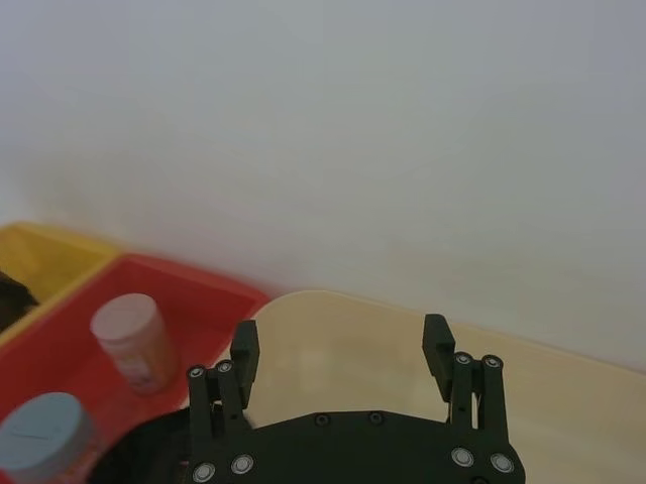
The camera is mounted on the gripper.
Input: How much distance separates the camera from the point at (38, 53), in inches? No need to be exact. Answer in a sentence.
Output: The point at (38, 53) is at a depth of 13 in.
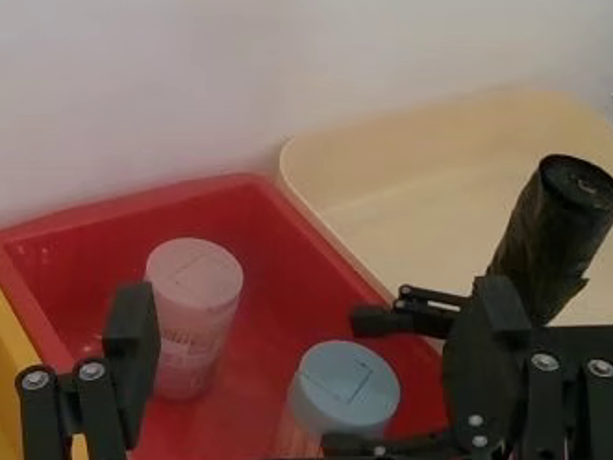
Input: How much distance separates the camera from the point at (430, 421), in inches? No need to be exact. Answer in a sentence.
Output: The point at (430, 421) is at a depth of 16 in.
